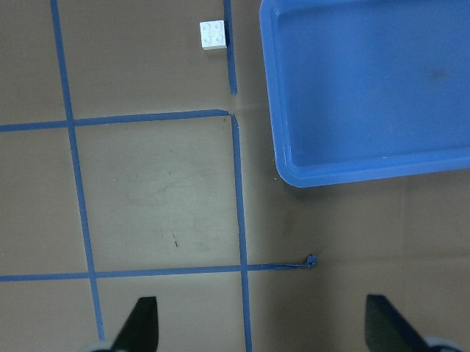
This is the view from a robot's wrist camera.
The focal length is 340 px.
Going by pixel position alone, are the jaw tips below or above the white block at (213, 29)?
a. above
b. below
b
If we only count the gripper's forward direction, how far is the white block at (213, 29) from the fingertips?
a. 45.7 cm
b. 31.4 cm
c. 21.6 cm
b
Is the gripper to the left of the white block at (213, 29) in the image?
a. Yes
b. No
b
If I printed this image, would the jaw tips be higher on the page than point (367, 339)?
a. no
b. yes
b
